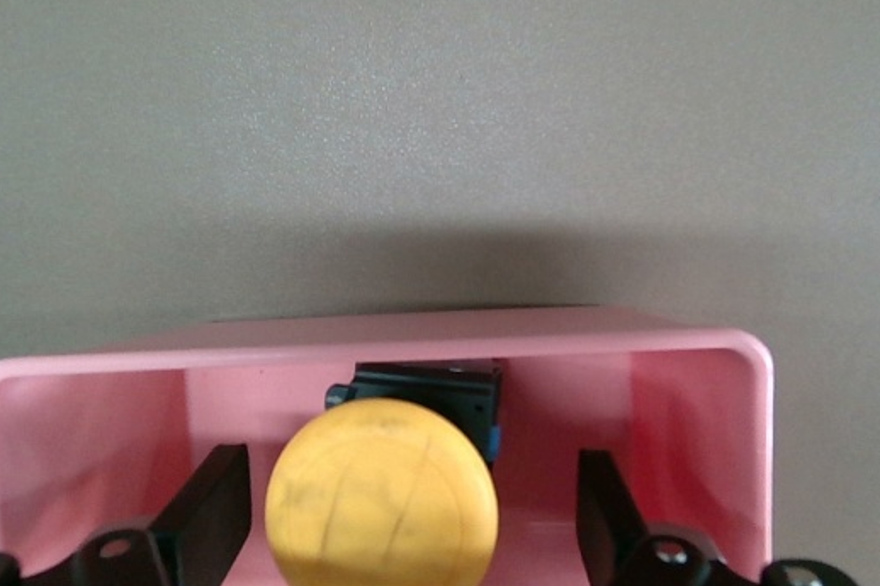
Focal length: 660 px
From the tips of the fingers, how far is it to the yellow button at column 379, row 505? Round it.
Estimated at 6 centimeters.
